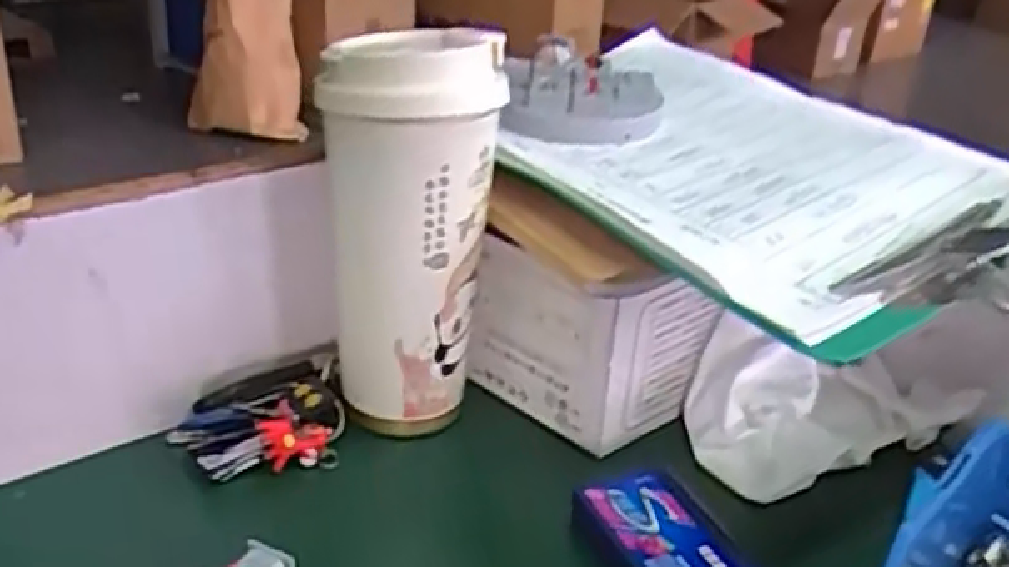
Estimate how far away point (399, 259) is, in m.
0.48
